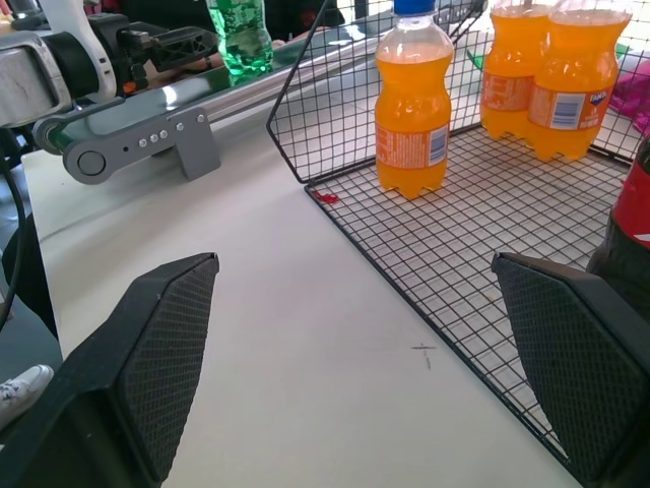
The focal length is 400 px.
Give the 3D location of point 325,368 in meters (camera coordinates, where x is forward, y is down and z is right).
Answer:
(0.236, 0.074, 0.002)

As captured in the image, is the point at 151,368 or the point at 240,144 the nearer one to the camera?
the point at 151,368

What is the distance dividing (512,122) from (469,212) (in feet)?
0.446

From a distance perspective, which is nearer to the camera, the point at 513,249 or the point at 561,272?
the point at 561,272

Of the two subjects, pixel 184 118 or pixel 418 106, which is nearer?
pixel 418 106

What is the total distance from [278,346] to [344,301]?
55mm

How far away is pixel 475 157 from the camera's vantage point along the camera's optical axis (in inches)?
15.83

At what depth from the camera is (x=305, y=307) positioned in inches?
10.81

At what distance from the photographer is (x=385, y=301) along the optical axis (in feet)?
0.891

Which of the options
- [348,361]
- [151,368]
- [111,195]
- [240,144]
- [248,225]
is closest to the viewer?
[151,368]

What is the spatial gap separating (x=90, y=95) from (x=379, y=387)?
33.7cm

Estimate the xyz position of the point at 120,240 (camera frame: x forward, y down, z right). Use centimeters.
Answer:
(36.2, -0.2, -18.3)

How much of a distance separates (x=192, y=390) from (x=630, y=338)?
80mm

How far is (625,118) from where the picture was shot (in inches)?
16.23

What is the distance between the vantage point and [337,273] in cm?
29.8

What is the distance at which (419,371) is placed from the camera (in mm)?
228

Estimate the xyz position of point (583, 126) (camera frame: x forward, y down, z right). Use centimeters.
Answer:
(34.5, -10.1, 22.8)

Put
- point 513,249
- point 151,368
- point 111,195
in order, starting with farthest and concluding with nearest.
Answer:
point 111,195 → point 513,249 → point 151,368

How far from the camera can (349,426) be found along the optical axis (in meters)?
0.208

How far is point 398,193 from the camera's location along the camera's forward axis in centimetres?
37.0

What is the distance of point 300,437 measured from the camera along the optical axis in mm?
206

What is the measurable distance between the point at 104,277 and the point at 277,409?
19.7cm

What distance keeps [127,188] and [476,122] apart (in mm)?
397
